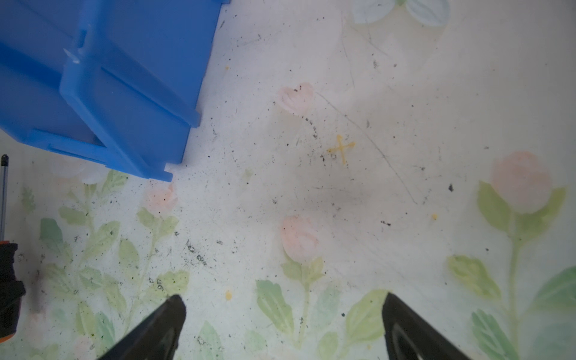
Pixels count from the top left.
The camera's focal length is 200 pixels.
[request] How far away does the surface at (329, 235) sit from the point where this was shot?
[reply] 7.4 inches
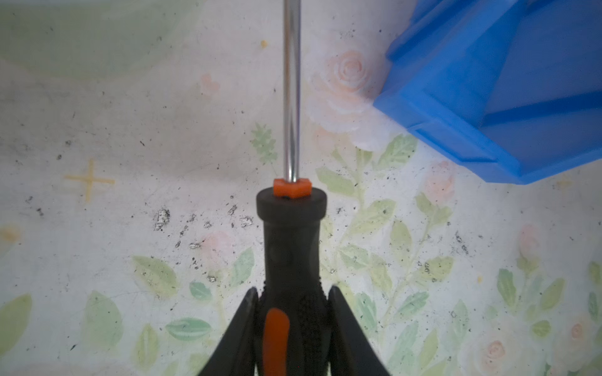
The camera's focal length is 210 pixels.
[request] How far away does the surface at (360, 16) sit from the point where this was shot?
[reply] 8.3 inches
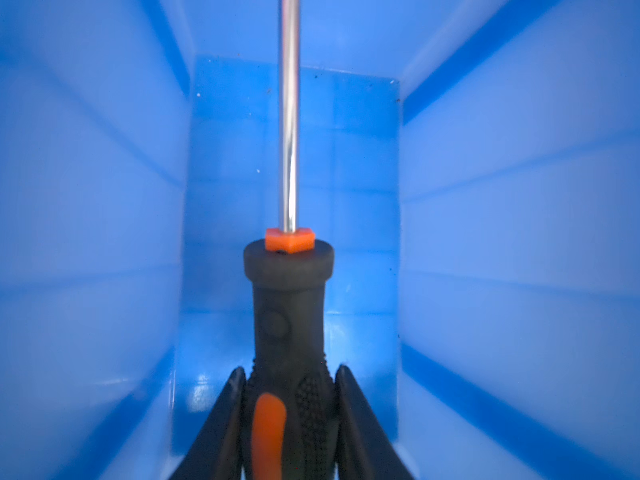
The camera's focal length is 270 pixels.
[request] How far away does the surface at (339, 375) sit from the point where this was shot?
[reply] 3.6 inches
